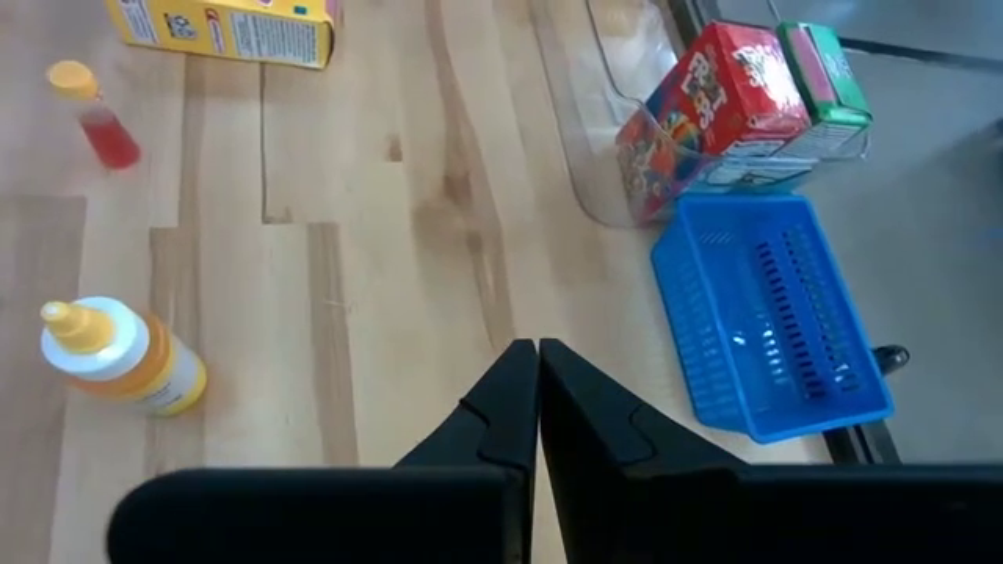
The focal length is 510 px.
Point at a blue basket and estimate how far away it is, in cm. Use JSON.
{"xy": [781, 373], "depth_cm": 36.4}
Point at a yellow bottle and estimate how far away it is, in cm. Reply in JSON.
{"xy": [110, 345], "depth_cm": 17.3}
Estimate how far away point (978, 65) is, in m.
2.400
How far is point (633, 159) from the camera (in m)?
0.373
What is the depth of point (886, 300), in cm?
165.4
